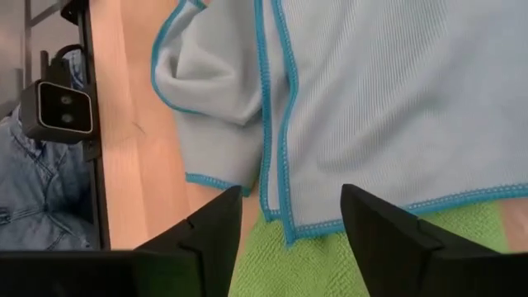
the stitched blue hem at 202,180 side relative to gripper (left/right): left
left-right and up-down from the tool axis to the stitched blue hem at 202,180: 0.053 m left, then 0.026 m down
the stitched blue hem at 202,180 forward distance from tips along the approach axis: 0.064 m
